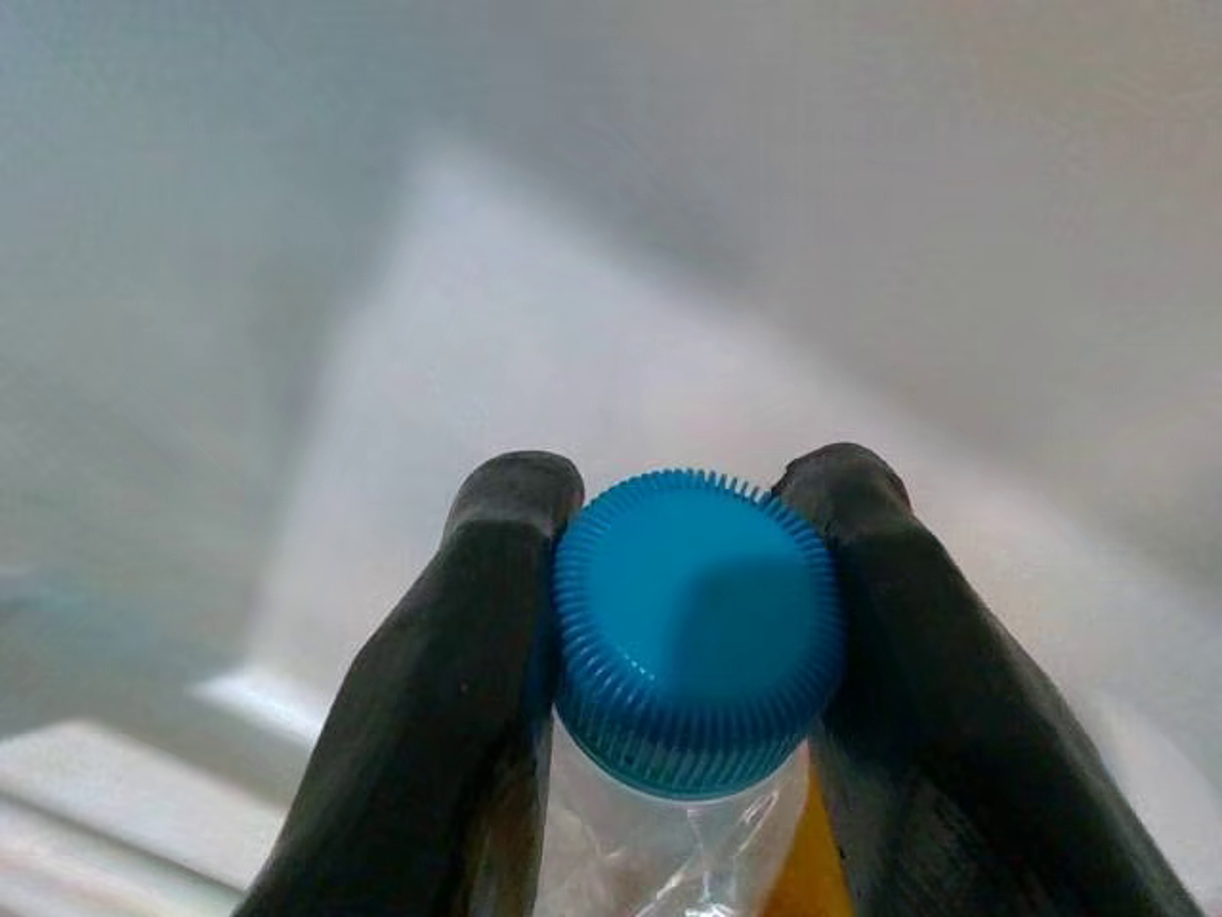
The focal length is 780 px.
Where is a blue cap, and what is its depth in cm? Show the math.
Location: (697, 606)
Endpoints: (694, 472), (705, 798)
Size in the image = √((705 − 694)² + (798 − 472)²) = 326 px
Real size ≈ 3.2 cm
Distance = focal length × real size / size in the image = 780 × 3.2 / 326 = 7.7 cm
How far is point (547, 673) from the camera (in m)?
0.069
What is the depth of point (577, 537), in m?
0.077
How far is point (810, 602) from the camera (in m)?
0.073
